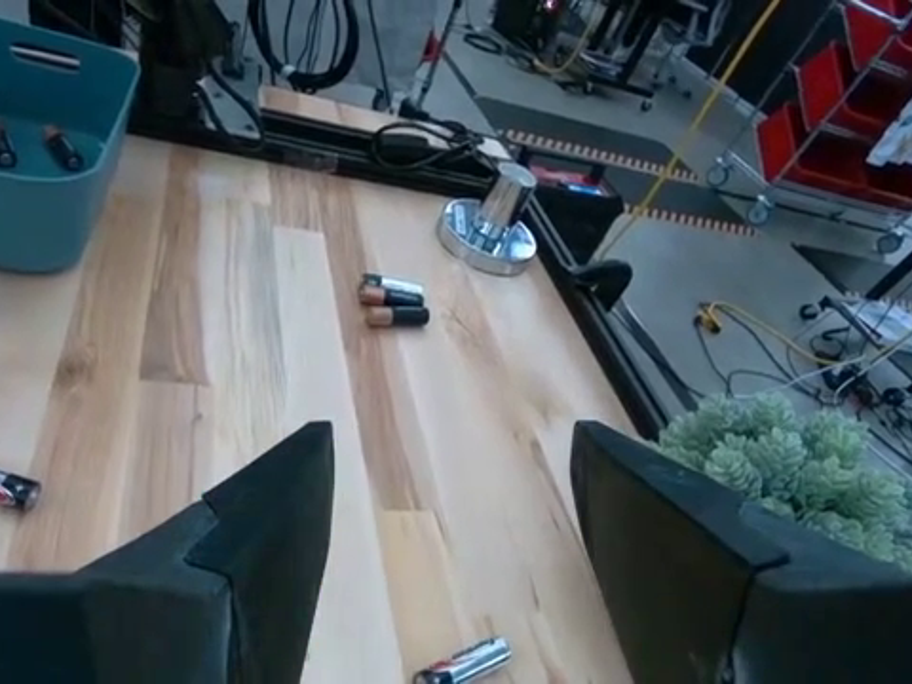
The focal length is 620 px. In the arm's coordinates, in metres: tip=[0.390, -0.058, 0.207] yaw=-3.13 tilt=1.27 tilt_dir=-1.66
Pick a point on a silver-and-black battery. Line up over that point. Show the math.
Silver-and-black battery: at (483, 658)
Spot straight below the gripper: below the image
Offset right in the image: about 0.097 m
Offset up in the image: about 0.062 m
Image right, in the arm's axes = (cos(yaw), sin(yaw)) = (cos(-3.13), sin(-3.13)) = (-1.000, -0.012)
Image up, in the arm's axes = (-sin(yaw), cos(yaw)) = (0.012, -1.000)
Move = offset right * image right + offset up * image up = 0.097 * (-1.000, -0.012) + 0.062 * (0.012, -1.000) = (-0.096, -0.063) m
New position = tip + move = (0.390, -0.058) + (-0.096, -0.063) = (0.294, -0.121) m
Length of the move = sqrt((-0.096)^2 + (-0.063)^2) = 0.115 m
Already lined up (within 0.02 m)? 0.115 >= 0.02, so no
